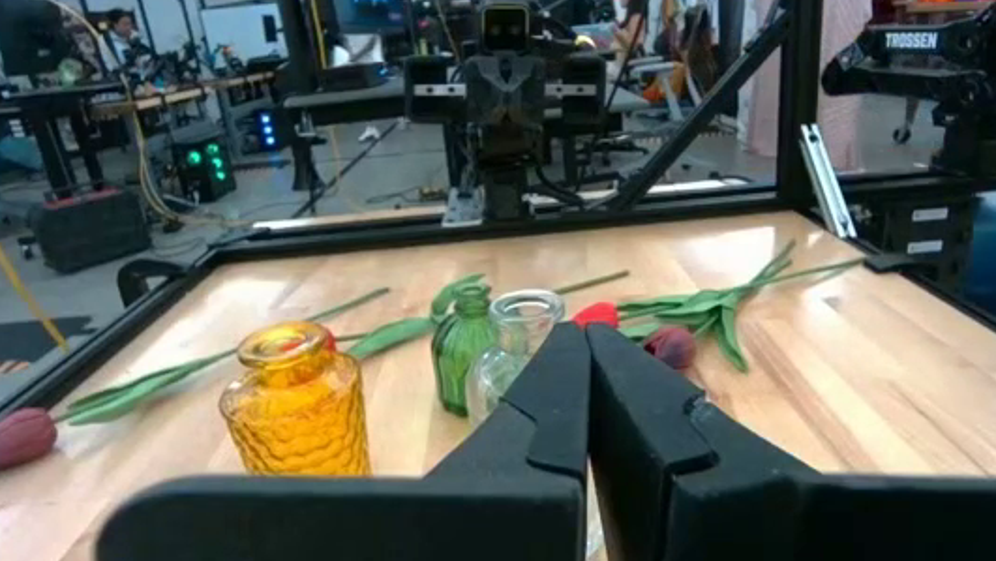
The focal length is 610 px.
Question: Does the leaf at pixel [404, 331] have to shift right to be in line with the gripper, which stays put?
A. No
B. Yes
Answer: B

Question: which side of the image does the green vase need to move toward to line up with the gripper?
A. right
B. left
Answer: A

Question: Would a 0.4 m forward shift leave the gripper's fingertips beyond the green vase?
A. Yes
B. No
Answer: A

